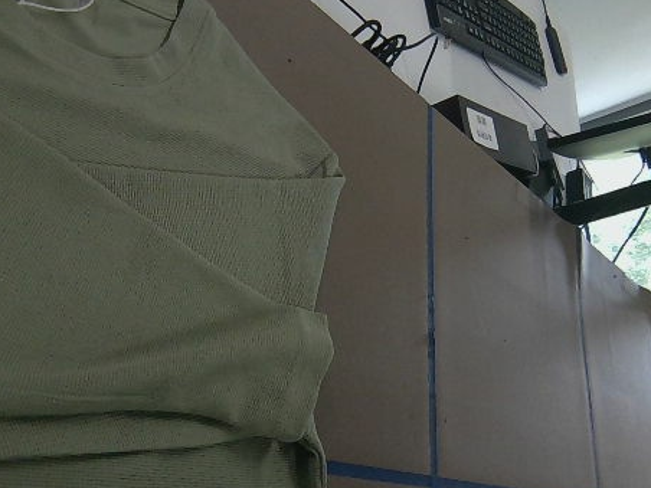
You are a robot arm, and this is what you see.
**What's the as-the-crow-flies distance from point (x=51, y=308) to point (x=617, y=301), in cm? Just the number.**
99.2

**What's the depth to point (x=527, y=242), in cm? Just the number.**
87.2

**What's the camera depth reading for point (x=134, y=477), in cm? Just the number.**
36.2

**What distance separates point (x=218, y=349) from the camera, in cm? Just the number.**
42.8

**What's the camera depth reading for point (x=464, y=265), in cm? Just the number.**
72.1

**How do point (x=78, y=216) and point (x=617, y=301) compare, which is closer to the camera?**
point (x=78, y=216)

